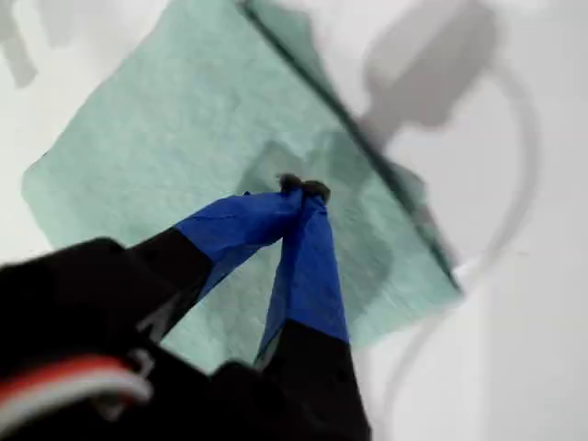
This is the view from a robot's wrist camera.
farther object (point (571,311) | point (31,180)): point (31,180)
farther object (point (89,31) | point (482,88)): point (89,31)
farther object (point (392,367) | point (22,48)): point (22,48)
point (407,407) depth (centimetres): 22.7
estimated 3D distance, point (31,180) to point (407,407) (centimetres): 25.0
